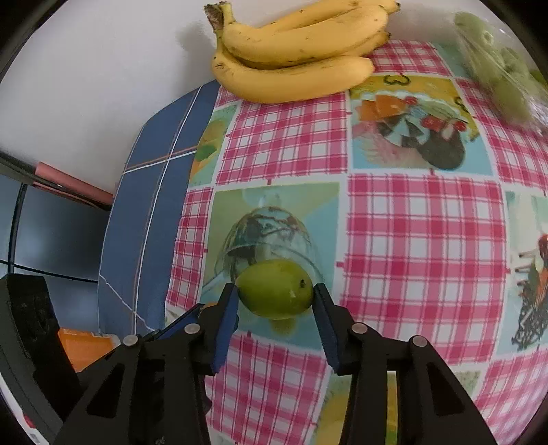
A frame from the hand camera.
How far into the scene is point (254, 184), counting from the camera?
About 17.2cm
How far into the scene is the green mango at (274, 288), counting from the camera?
About 11.1cm
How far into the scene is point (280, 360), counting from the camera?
About 13.1cm
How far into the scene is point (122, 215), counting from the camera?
About 30.5cm
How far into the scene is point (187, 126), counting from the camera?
About 26.0cm
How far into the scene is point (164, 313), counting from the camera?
About 19.8cm
